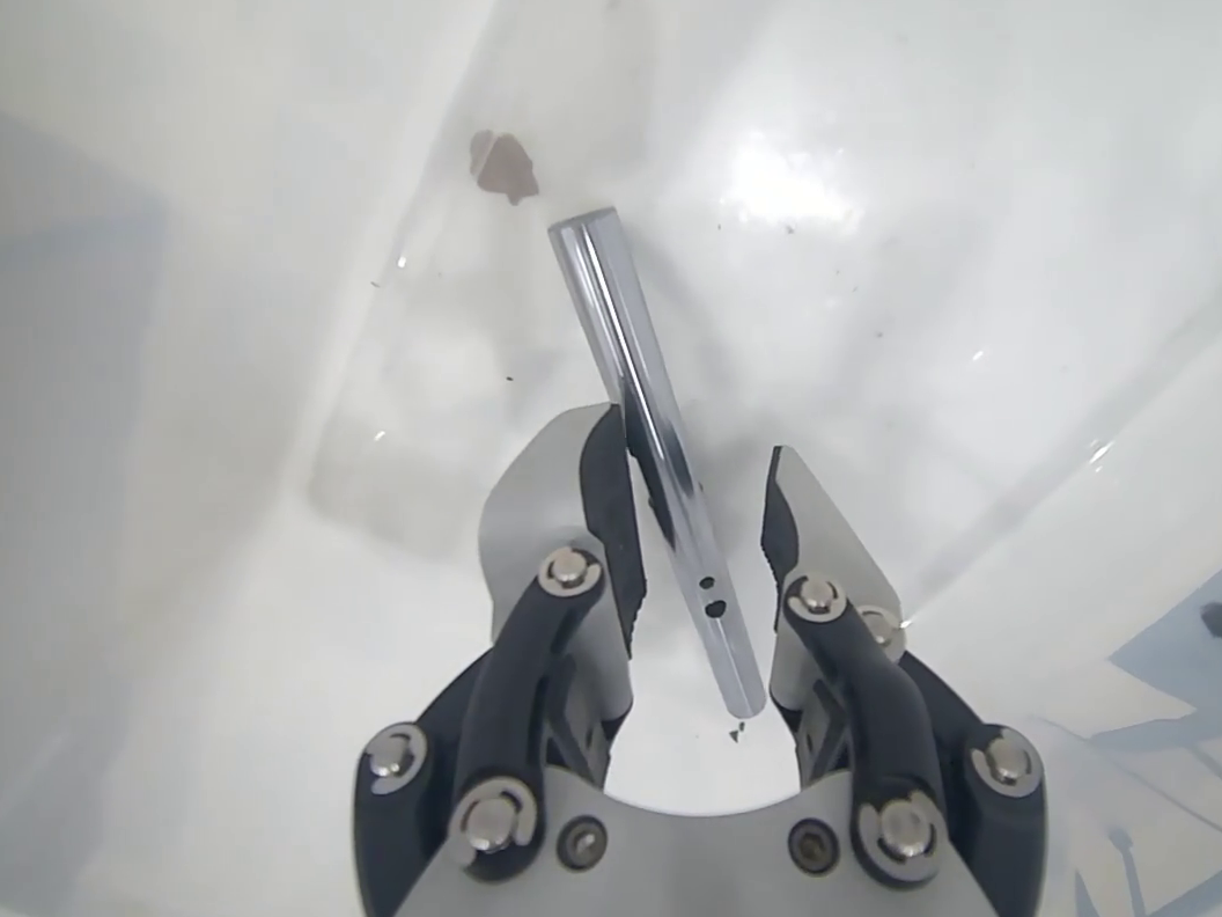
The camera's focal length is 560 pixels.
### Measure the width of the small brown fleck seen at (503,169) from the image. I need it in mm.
11 millimeters

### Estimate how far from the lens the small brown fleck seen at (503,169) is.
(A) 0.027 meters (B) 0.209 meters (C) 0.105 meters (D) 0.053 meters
C

